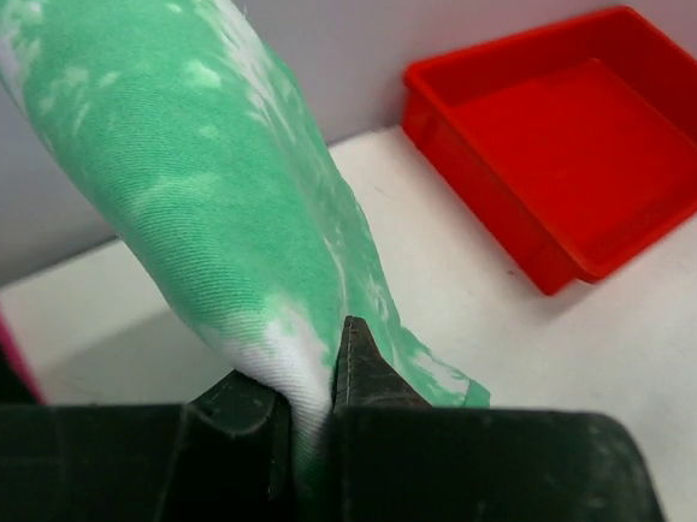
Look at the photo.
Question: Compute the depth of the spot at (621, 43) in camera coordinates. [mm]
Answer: The spot at (621, 43) sits about 699 mm away.

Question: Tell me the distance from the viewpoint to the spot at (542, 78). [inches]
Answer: Depth: 26.4 in.

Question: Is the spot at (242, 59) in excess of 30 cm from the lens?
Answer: No.

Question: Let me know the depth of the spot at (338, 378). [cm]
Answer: 9.4 cm from the camera.

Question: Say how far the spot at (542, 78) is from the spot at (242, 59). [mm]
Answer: Roughly 640 mm.

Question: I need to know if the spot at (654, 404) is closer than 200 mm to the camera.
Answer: No.

